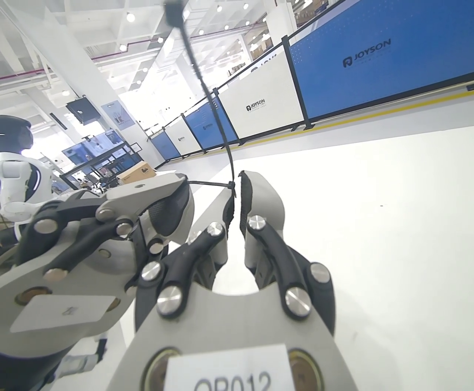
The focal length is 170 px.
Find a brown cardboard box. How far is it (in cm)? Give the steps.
Pixel: (140, 171)
Opposite edges: (117, 177), (151, 168)
Size in the image = sqrt((151 - 117)^2 + (177 - 168)^2) = 35 px
True size ≈ 30.6 cm
Distance from the camera = focal length * true size / size in the image = 170 * 30.6 / 35 = 148.6 cm
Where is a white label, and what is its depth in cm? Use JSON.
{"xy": [63, 311], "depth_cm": 9.6}
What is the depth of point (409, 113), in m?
1.439
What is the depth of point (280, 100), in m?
2.225
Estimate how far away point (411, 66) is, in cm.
146.0
